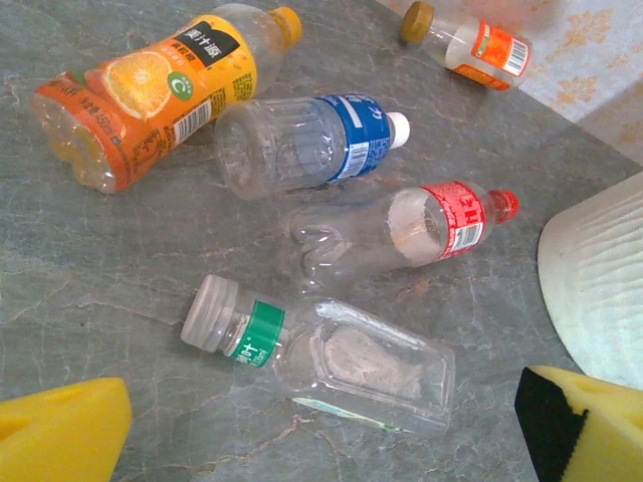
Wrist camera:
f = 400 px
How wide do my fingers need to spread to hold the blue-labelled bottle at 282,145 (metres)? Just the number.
0.060
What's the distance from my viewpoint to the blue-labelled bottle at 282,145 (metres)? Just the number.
0.243
